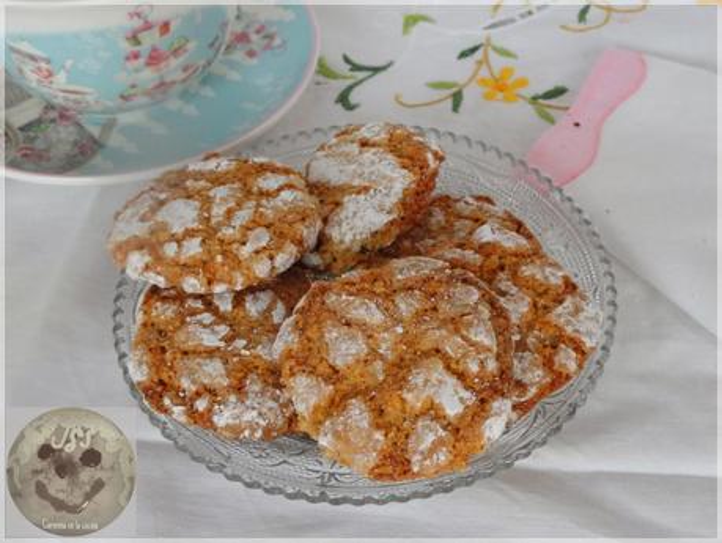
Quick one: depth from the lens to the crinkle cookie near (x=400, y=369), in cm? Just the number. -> 45.5
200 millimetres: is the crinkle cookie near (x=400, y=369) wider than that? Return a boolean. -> false
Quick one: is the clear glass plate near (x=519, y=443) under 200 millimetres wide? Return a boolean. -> true
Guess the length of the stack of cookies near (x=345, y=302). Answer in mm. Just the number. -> 157
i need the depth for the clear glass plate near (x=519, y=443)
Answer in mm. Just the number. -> 463
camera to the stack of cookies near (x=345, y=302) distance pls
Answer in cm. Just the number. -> 46.6
